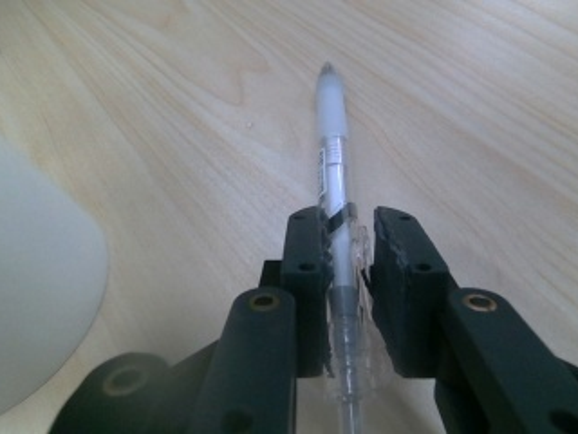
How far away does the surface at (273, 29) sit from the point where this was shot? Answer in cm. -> About 20.1 centimeters
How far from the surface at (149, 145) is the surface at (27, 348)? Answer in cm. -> About 9.0 centimeters
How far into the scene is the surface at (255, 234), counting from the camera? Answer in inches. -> About 5.5 inches
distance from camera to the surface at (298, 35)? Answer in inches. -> About 7.7 inches
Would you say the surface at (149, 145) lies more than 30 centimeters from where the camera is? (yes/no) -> No
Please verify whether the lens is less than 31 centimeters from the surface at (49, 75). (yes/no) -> Yes
